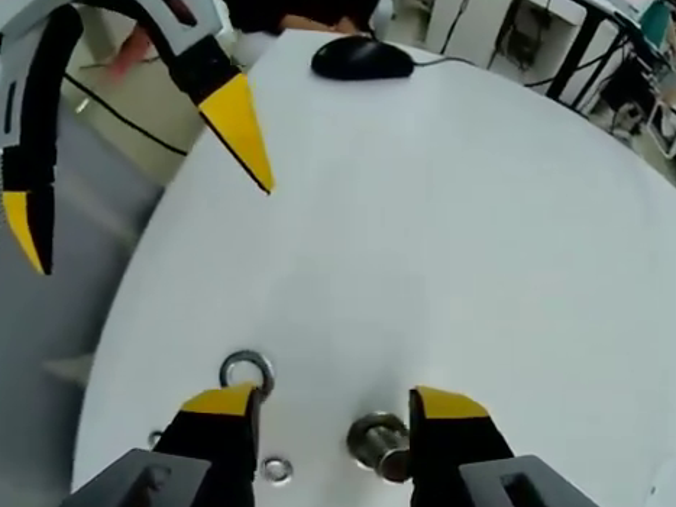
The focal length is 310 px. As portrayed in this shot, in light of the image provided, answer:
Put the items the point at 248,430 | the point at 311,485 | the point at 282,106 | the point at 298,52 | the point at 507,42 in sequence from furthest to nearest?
the point at 507,42
the point at 298,52
the point at 282,106
the point at 311,485
the point at 248,430

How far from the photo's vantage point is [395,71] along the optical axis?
27.8 cm

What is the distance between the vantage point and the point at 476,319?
0.192 meters

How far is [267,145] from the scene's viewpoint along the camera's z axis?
244mm

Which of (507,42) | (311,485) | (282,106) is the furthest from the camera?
(507,42)

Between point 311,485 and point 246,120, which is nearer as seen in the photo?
point 246,120

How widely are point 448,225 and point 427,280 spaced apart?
1.90 inches

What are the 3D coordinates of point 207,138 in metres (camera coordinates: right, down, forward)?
(-0.117, -0.105, 0.248)

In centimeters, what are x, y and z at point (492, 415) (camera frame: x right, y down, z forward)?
(10.5, 10.7, 16.6)

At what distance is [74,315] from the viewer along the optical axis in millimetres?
171

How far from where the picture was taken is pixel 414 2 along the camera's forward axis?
75.11 inches

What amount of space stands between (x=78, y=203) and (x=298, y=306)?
0.603 ft

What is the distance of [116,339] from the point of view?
17.4 centimetres

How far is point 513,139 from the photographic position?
0.869 ft

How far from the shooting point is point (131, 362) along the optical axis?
168mm

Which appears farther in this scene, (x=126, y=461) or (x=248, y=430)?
(x=248, y=430)

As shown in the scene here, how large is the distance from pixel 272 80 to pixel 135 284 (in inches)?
9.42

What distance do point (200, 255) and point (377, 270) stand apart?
124mm

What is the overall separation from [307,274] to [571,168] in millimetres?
304

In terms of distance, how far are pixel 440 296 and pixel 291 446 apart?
13.6 cm

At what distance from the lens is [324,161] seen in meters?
0.238

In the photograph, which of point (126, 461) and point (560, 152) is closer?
point (126, 461)

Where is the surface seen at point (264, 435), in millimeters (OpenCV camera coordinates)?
(-43, 109, 158)
